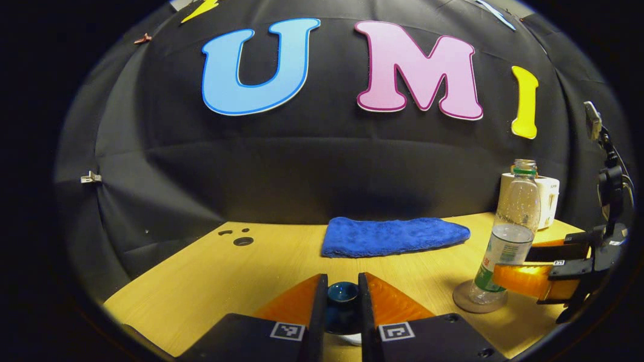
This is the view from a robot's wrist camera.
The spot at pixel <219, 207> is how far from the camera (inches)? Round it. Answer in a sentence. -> The spot at pixel <219, 207> appears at a camera distance of 21 inches.
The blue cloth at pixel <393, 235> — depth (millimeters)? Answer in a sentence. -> Relative to the camera, the blue cloth at pixel <393, 235> sits at a depth of 408 millimeters.
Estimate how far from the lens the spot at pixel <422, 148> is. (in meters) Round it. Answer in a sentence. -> In this image, the depth of the spot at pixel <422, 148> is roughly 0.42 meters.
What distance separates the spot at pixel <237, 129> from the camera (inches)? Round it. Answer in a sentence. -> Looking through the camera, the spot at pixel <237, 129> is about 17 inches away.
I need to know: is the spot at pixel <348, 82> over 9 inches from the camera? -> yes
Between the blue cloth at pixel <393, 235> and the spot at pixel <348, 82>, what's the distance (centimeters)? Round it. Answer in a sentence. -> The straight-line distance between the blue cloth at pixel <393, 235> and the spot at pixel <348, 82> is 41 centimeters.
